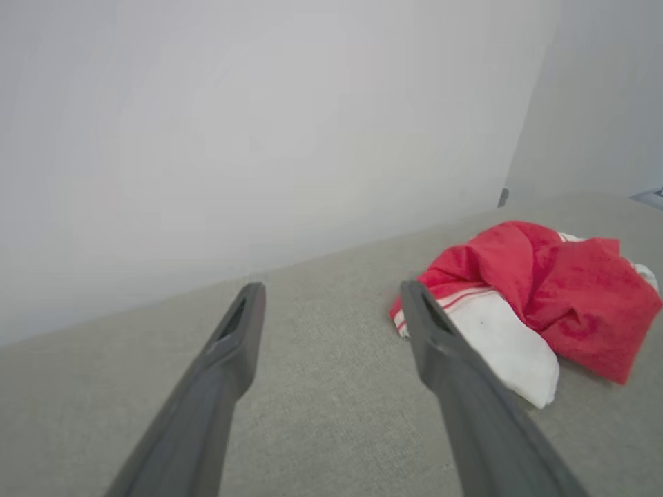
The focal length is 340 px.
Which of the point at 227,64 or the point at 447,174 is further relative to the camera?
the point at 447,174

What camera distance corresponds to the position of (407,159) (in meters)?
0.566

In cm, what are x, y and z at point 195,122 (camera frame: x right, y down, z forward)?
(-15.9, -14.8, 39.6)

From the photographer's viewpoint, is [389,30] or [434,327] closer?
[434,327]

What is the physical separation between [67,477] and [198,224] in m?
0.300

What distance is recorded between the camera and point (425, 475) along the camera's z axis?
0.727 ft

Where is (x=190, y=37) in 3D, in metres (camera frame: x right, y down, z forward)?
(-0.149, -0.224, 0.352)

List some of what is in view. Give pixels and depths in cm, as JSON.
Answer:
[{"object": "garment", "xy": [558, 289], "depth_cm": 28.7}]

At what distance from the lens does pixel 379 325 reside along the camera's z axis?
0.330 meters

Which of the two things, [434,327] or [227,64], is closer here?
[434,327]

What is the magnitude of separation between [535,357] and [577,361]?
0.036m

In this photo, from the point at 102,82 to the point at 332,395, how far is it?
37.3cm

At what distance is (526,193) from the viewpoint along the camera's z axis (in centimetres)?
80.2

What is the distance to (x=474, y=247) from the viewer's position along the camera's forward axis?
31.7cm

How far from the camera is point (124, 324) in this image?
0.351 m

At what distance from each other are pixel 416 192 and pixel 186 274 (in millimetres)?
405

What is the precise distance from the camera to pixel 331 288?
0.383 metres

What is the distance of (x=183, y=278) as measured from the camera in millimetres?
493
